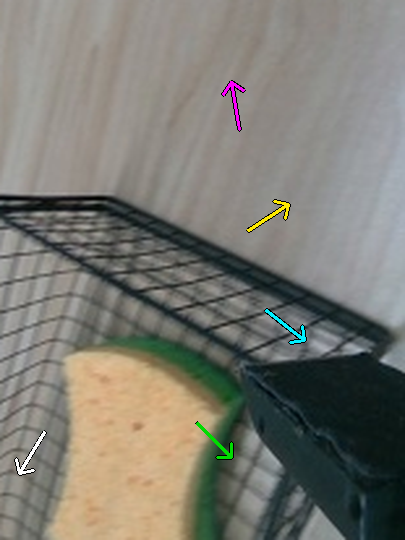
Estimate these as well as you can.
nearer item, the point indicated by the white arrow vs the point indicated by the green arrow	the point indicated by the green arrow
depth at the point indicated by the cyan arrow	22.4 centimeters
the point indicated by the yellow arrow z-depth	22.1 centimeters
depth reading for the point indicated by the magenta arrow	22.8 centimeters
